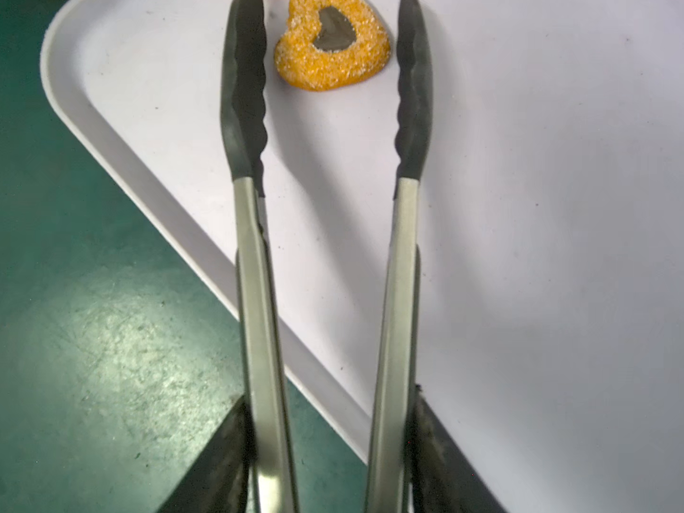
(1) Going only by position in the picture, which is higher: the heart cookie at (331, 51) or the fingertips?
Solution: the heart cookie at (331, 51)
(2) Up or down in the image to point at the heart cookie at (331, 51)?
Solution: up
